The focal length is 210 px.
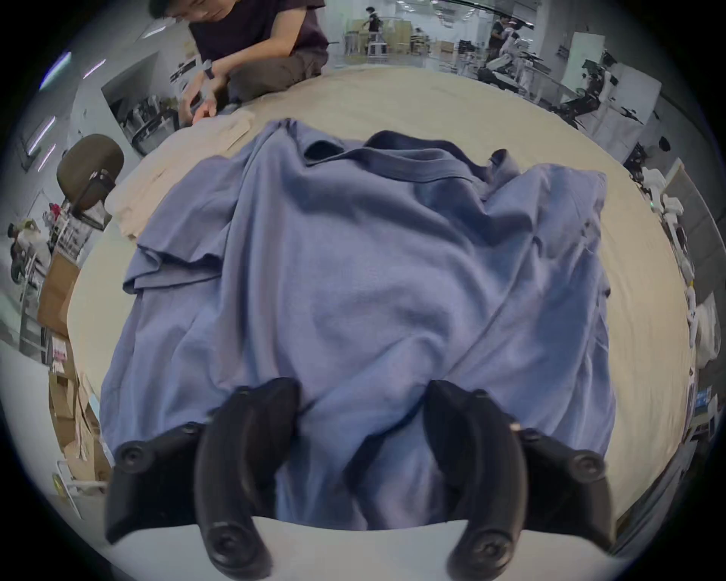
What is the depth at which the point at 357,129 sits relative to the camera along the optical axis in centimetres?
25.6

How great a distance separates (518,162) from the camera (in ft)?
0.766

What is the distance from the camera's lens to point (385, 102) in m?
0.312

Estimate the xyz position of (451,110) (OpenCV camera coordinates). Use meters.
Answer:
(0.175, -0.360, 0.303)

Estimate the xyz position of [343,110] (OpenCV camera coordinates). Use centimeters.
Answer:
(-3.7, -32.7, 29.6)

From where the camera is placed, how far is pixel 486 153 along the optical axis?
0.234m

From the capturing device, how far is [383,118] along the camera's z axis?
271 millimetres

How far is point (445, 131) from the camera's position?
25.5 cm

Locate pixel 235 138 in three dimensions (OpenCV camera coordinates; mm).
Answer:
(-233, -277, 277)

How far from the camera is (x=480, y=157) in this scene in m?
0.228

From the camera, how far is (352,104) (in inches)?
12.21

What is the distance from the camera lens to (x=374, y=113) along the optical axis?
0.284 meters
